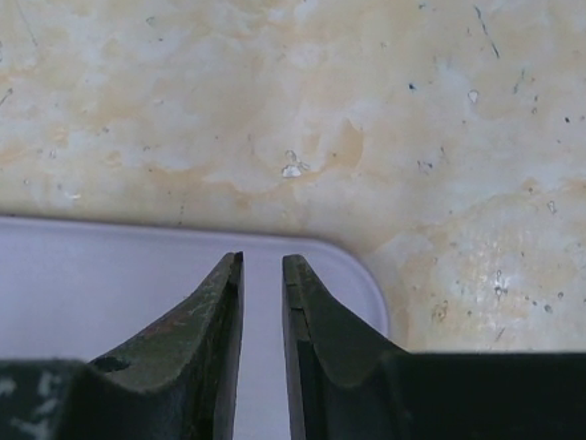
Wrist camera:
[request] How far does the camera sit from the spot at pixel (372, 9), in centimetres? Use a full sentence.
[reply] From where the picture was taken, the spot at pixel (372, 9) is about 22.4 cm away.
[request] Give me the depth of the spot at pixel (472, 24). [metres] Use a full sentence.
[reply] Relative to the camera, the spot at pixel (472, 24) sits at a depth of 0.220 m.
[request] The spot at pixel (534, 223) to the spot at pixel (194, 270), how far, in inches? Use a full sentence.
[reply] The vector from the spot at pixel (534, 223) to the spot at pixel (194, 270) has a length of 5.8 in.
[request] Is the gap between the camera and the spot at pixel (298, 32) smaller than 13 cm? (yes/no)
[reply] No.
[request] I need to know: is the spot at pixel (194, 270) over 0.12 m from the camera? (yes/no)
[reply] Yes.
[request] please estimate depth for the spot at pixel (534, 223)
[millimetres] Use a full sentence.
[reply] The spot at pixel (534, 223) sits 220 mm from the camera.
